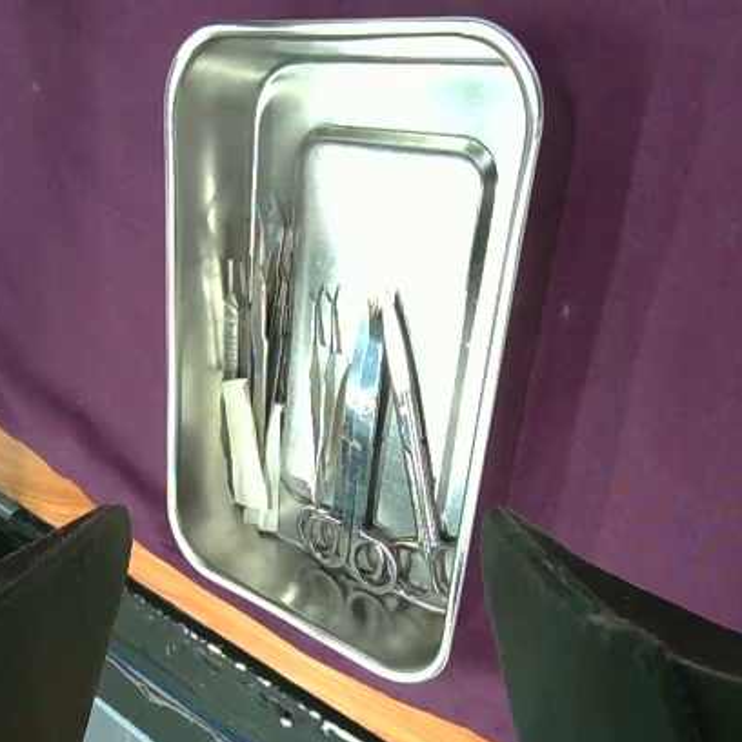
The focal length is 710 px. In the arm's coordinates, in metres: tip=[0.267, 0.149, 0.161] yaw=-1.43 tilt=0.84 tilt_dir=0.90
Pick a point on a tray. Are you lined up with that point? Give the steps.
Tray: pixel (384, 135)
Where the gripper would land if lowered vertically: (555, 394)
Error right in the image ~ -0.076 m
Error up in the image ~ 0.093 m
Image right, in the arm's axes = (cos(yaw), sin(yaw)) = (cos(-1.43), sin(-1.43)) = (0.140, -0.990)
Image up, in the arm's axes = (-sin(yaw), cos(yaw)) = (0.990, 0.140)
Move = error right * image right + error up * image up = -0.076 * (0.140, -0.990) + 0.093 * (0.990, 0.140) = (0.081, 0.088) m
Goal = tip + move = (0.267, 0.149) + (0.081, 0.088) = (0.348, 0.237) m
Length of the move = sqrt(0.081**2 + 0.088**2) = 0.120 m
Lined up (within 0.02 m)? 0.120 >= 0.02, so no
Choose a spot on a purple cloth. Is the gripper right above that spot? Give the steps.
Purple cloth: pixel (721, 428)
Where the gripper would land if lowered vertically: (555, 394)
Error right in the image ~ 0.055 m
Error up in the image ~ -0.003 m
Image right, in the arm's axes = (cos(yaw), sin(yaw)) = (cos(-1.43), sin(-1.43)) = (0.140, -0.990)
Image up, in the arm's axes = (-sin(yaw), cos(yaw)) = (0.990, 0.140)
Move = error right * image right + error up * image up = 0.055 * (0.140, -0.990) + (-0.003) * (0.990, 0.140) = (0.005, -0.055) m
Goal = tip + move = (0.267, 0.149) + (0.005, -0.055) = (0.272, 0.094) m
Length of the move = sqrt(0.005**2 + (-0.055)**2) = 0.055 m
Lined up (within 0.02 m)? 0.055 >= 0.02, so no
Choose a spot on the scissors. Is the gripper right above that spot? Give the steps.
Scissors: pixel (340, 541)
Where the gripper would land if lowered vertically: (555, 394)
Error right in the image ~ -0.098 m
Error up in the image ~ -0.089 m
Image right, in the arm's axes = (cos(yaw), sin(yaw)) = (cos(-1.43), sin(-1.43)) = (0.140, -0.990)
Image up, in the arm's axes = (-sin(yaw), cos(yaw)) = (0.990, 0.140)
Move = error right * image right + error up * image up = -0.098 * (0.140, -0.990) + (-0.089) * (0.990, 0.140) = (-0.102, 0.085) m
Goal = tip + move = (0.267, 0.149) + (-0.102, 0.085) = (0.165, 0.234) m
Length of the move = sqrt((-0.102)**2 + 0.085**2) = 0.133 m
Lined up (within 0.02 m)? 0.133 >= 0.02, so no
